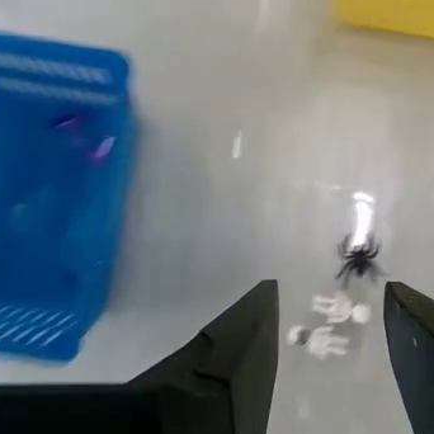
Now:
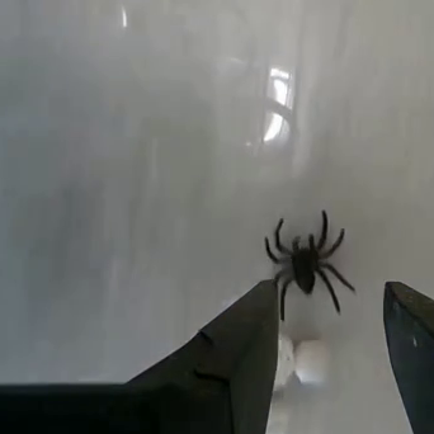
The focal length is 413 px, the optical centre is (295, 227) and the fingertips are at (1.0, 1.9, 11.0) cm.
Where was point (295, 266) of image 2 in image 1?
[354, 260]
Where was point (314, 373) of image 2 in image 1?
[363, 318]
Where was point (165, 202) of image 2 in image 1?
[279, 233]
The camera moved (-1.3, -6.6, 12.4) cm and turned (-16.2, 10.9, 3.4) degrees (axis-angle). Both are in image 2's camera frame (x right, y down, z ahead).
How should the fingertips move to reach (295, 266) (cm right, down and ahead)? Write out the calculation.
In image 1: (354, 260)
Lens distortion: small
Without the rotation = (354, 260) rotated by (16.2, -10.9, -3.4) degrees = (273, 141)
Disparity in y = 141 - 266 = -125 px
Pixels from centre = 141 - 227 = -86 px
Depth = (focal length * move down - pixels from centre * move ahead) / disparity = (413 * (-6.6) - (-86) * 12.4) / (-125) = (-2725.8 - (-1066.4)) / (-125) = -1659.4 / (-125) = 13.3 cm
Right of the camera = (x - centre x) * depth / focal length = (295 - 295) * 13.3 / 413 = 0.0 cm
Down from the camera = (y - centre y) * depth / focal length = (266 - 227) * 13.3 / 413 = 1.3 cm
Offset = (right, down, depth) - fingertips = (0.0, 1.3, 13.3) - (1.0, 1.9, 11.0) = (-1.0, -0.6, 2.3) cm
Would closing now pinch that exact spot? no
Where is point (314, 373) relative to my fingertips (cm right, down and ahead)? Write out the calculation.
In image 1: (363, 318)
Lens distortion: small
Without the rotation = (363, 318) rotated by (16.2, -10.9, -3.4) degrees = (284, 197)
Disparity in y = 197 - 373 = -176 px
Pixels from centre = 197 - 227 = -30 px
Depth = (focal length * move down - pixels from centre * move ahead) / disparity = (413 * (-6.6) - (-30) * 12.4) / (-176) = (-2725.8 - (-372)) / (-176) = -2353.8 / (-176) = 13.4 cm
Right of the camera = (x - centre x) * depth / focal length = (314 - 295) * 13.4 / 413 = 0.6 cm
Down from the camera = (y - centre y) * depth / focal length = (373 - 227) * 13.4 / 413 = 4.7 cm
Offset = (right, down, depth) - fingertips = (0.6, 4.7, 13.4) - (1.0, 1.9, 11.0) = (-0.4, 2.8, 2.4) cm
Would closing now pinch that exact spot? no
